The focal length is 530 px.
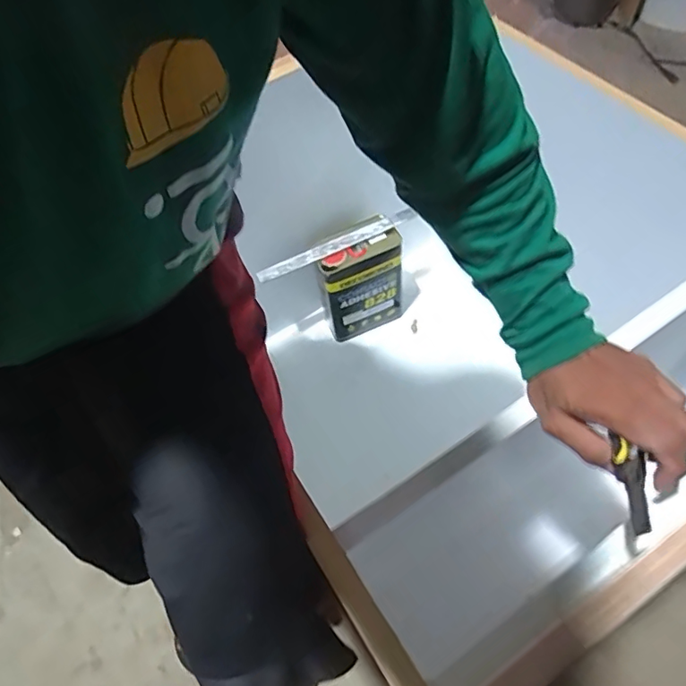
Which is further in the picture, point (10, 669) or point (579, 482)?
point (10, 669)

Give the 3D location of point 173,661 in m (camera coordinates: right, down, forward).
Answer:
(-0.333, 0.624, 1.039)

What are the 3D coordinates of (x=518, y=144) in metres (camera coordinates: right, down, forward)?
(0.124, -0.141, 0.376)

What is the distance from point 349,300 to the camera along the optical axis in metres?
1.07

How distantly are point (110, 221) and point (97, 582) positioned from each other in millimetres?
1110

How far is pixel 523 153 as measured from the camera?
0.38 m

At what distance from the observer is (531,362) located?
1.493 feet

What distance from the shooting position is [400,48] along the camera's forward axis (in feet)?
0.97

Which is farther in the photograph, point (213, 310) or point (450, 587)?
point (450, 587)

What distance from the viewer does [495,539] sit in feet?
3.12

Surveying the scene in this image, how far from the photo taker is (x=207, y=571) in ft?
1.28

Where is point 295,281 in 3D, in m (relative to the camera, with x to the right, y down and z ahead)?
(-0.108, -0.141, 1.218)

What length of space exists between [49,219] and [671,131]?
68.7 cm

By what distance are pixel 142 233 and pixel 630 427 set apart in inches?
13.74

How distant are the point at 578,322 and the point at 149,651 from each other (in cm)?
105.8

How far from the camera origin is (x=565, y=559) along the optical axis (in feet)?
2.89

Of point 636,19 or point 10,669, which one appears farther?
point 636,19

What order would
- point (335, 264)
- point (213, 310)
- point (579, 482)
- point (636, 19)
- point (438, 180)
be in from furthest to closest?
point (636, 19)
point (335, 264)
point (579, 482)
point (213, 310)
point (438, 180)

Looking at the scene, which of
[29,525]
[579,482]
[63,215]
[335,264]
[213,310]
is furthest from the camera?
[29,525]

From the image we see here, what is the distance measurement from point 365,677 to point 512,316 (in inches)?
32.53

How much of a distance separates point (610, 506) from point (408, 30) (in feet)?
2.64

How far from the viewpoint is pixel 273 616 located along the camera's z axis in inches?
15.20

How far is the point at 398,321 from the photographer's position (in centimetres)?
122.6
